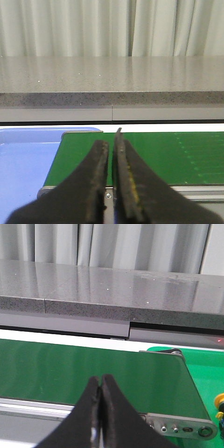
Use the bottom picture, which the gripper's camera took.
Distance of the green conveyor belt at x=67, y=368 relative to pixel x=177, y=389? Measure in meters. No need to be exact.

About 0.16 m.

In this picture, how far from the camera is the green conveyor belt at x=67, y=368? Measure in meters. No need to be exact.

About 0.34 m.

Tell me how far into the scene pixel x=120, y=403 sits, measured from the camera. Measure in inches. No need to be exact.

About 3 in.

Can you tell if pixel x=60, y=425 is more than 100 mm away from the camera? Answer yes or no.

No.

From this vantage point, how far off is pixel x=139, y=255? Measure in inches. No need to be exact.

About 42 in.

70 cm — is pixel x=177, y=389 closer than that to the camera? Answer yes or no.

Yes.

